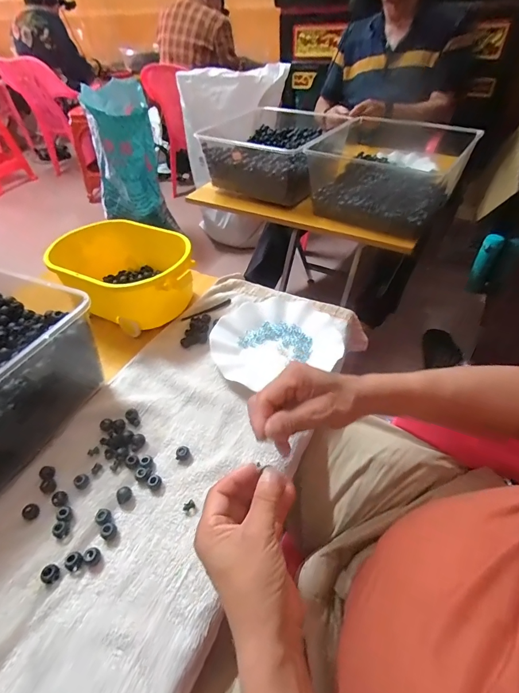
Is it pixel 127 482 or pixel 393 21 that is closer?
pixel 127 482

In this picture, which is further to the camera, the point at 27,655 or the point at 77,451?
the point at 77,451

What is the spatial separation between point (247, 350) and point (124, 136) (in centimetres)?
120.3

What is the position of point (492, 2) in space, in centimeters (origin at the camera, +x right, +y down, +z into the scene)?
(71.1, -104.7, 110.1)

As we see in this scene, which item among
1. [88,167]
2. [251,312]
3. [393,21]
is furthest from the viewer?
[88,167]

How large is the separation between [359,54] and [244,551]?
1.713m

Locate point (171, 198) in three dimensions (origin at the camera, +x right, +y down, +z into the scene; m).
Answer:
(-0.548, -0.920, 2.249)

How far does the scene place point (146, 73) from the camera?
180.7 cm

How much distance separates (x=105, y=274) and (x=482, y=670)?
0.700m

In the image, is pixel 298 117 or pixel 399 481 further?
pixel 298 117

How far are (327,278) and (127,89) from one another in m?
1.113

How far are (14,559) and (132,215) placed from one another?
58.66 inches

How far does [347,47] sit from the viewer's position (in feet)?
4.484

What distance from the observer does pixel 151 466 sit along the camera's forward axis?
415 millimetres

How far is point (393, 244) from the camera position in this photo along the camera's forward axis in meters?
0.775

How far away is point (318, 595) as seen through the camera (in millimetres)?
359

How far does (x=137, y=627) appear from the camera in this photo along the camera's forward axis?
312 millimetres

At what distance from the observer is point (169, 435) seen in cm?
44.5

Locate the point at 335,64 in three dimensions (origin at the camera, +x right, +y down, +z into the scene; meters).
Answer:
(0.306, -1.133, 1.455)

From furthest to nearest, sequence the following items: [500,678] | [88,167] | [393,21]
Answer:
[88,167] → [393,21] → [500,678]

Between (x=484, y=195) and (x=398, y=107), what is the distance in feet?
1.870

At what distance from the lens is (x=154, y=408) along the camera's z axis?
1.537 ft

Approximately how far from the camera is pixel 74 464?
0.420 m
